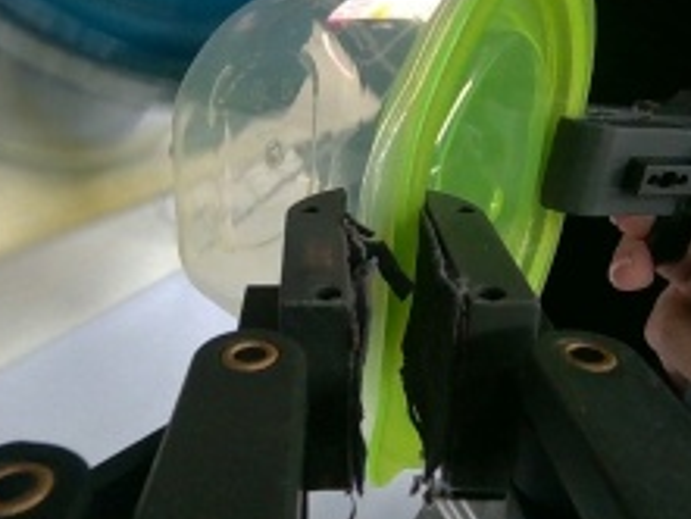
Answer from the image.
Input: When you look at this picture and think about how far things are from the camera, which would you say is nearer, point (35,101) or point (639,508)?
Output: point (639,508)
Input: Distance from camera to point (254,454): does it exceed 0.04 m?
Output: yep
Input: I want to know how far point (132,301) is from the camera.
Output: 0.433 m
Input: Measure how much further back point (648,236) is relative to point (289,433).
Output: 0.161 m
Input: How far is point (236,476) from where the picture was taken?
Output: 0.055 m
